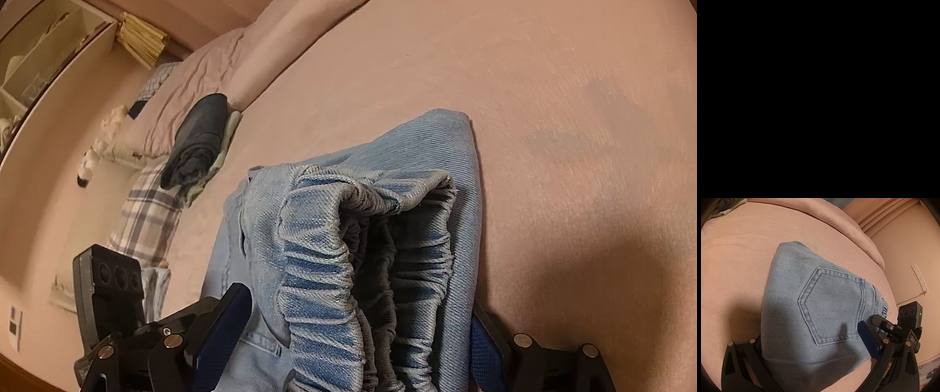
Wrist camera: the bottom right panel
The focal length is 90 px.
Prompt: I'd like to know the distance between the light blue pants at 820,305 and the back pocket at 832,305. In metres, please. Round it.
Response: Around 0.02m.

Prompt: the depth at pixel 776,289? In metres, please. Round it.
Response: 0.09m, roughly.

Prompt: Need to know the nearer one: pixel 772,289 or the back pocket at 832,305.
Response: It's pixel 772,289.

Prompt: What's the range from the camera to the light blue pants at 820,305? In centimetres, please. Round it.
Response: Its depth is about 11cm.

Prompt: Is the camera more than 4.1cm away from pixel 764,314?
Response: yes

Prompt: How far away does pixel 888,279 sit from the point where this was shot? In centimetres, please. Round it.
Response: Close to 100cm.

